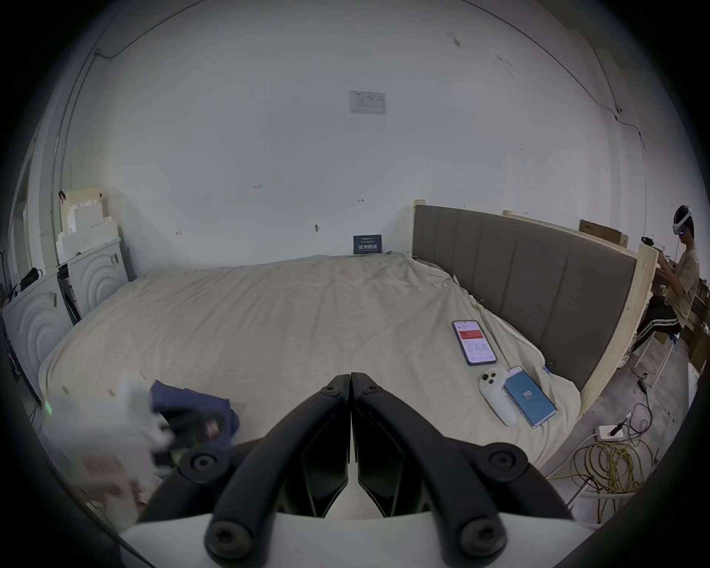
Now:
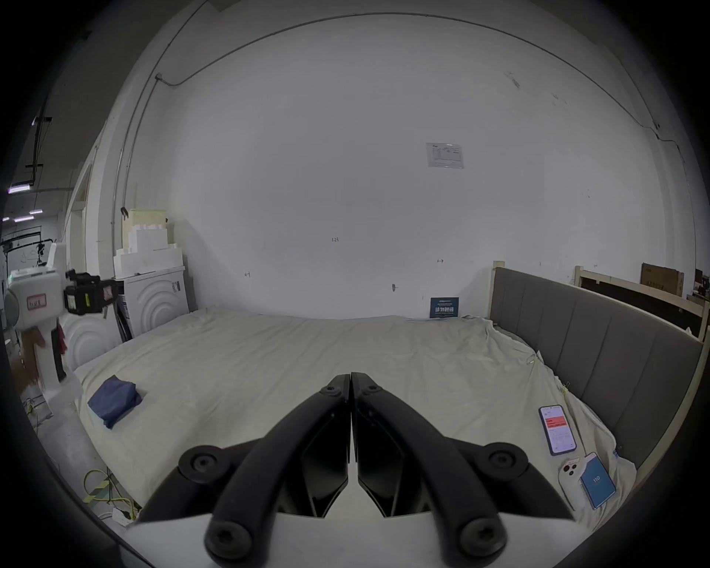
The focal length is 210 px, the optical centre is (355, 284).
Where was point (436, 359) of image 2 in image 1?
[352, 284]
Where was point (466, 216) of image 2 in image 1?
[386, 158]
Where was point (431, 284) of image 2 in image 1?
[352, 223]
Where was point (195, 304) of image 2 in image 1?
[133, 273]
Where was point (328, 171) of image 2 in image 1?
[252, 122]
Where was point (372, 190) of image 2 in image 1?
[294, 137]
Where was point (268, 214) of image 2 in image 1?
[195, 170]
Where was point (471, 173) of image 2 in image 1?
[394, 119]
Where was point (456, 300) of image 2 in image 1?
[379, 237]
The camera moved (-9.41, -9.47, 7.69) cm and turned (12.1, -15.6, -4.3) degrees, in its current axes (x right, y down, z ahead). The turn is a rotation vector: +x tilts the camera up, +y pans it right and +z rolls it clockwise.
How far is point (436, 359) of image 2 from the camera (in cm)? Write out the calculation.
Same point in image 1: (352, 284)
Lens distortion: too large to triangulate
Estimated depth ~ 70.1 cm
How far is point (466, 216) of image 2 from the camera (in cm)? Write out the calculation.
Same point in image 1: (386, 158)
Lens distortion: too large to triangulate
Estimated depth ~ 106.1 cm
